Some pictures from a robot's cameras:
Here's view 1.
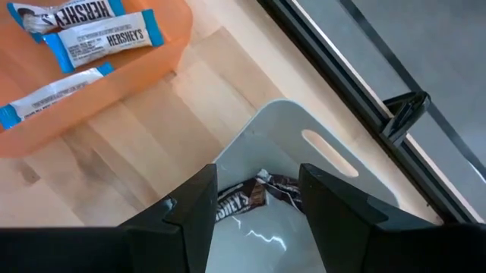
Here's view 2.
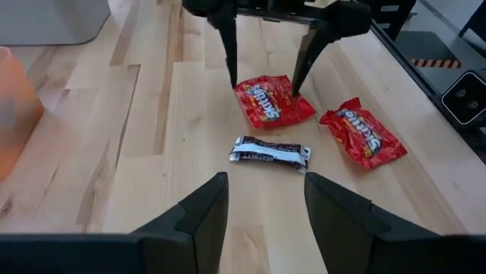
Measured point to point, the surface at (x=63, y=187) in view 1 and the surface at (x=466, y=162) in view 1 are 189.5 cm apart.
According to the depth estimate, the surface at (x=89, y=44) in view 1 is 20.7 cm from the camera.
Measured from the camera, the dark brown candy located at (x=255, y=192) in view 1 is 22.4 cm away.
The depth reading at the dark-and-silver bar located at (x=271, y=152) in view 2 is 23.2 cm.
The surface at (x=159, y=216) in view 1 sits 6.1 cm from the camera.
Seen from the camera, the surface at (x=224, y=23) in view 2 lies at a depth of 24.3 cm.
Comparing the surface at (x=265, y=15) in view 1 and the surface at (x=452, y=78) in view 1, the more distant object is the surface at (x=452, y=78) in view 1.
